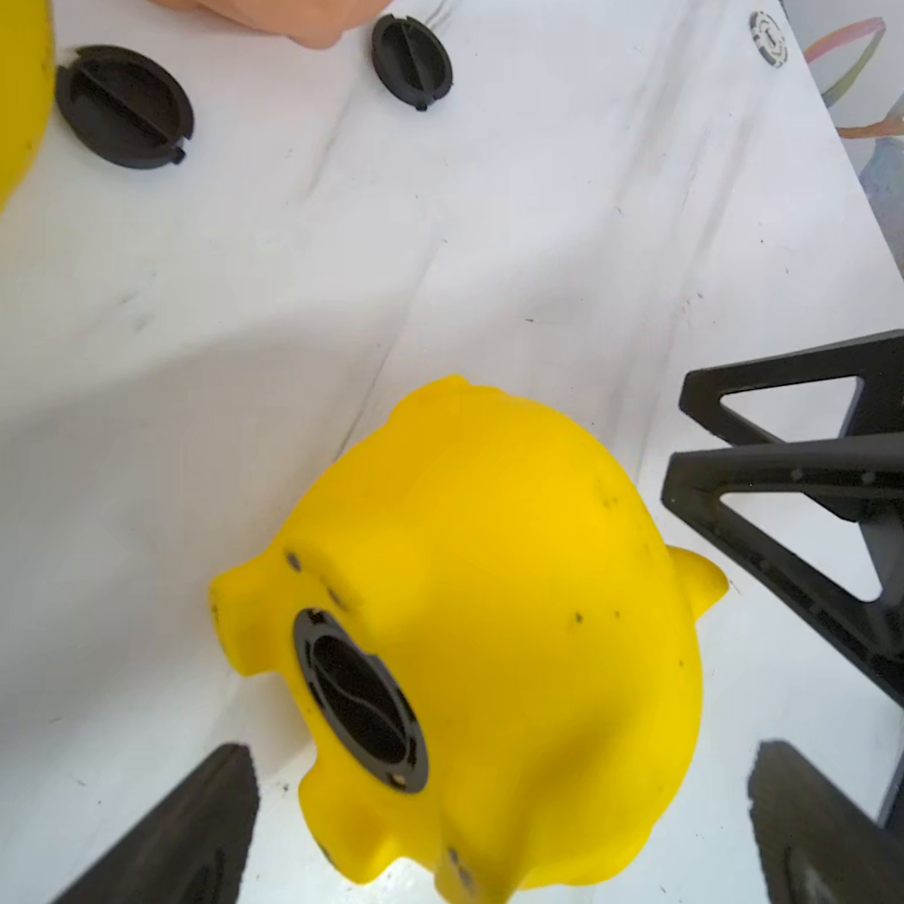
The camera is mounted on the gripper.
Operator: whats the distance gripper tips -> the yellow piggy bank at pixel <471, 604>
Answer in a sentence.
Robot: The gap between the jaw tips and the yellow piggy bank at pixel <471, 604> is about 28 millimeters.
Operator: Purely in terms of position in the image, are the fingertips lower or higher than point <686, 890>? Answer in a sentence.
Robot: The fingertips are higher in the image.
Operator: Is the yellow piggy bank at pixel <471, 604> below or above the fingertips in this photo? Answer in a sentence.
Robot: In the photo, the yellow piggy bank at pixel <471, 604> is above the fingertips.
